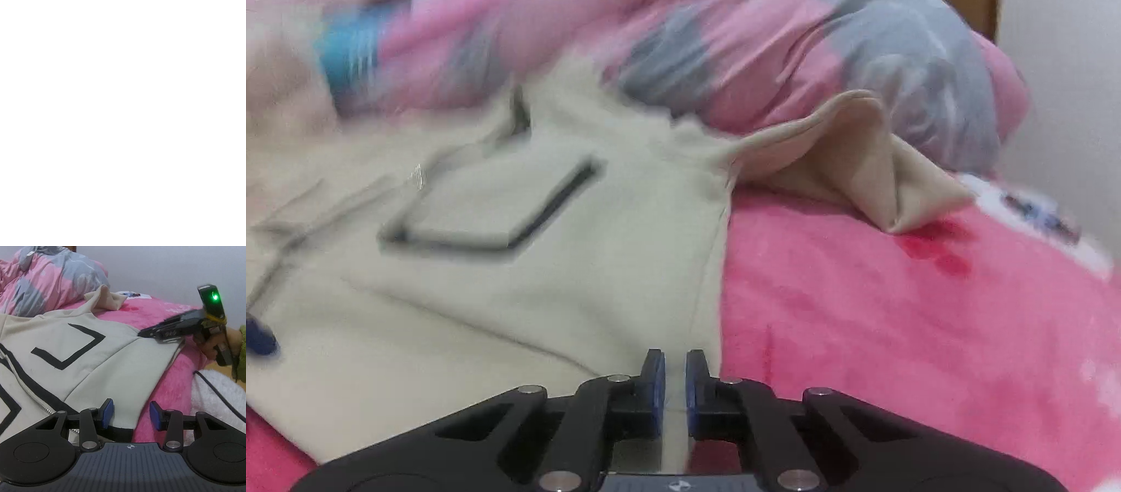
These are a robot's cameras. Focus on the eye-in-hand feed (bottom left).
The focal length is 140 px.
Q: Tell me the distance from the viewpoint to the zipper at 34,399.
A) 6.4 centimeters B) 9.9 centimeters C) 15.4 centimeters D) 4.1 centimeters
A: C
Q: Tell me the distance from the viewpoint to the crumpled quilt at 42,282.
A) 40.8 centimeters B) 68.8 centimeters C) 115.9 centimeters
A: A
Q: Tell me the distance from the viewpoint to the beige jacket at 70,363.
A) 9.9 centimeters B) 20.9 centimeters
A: B
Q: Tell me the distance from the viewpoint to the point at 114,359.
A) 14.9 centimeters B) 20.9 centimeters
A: B
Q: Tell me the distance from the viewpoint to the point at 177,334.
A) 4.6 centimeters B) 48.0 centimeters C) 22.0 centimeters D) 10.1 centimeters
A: C
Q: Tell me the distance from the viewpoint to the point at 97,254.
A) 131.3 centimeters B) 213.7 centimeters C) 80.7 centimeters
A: A
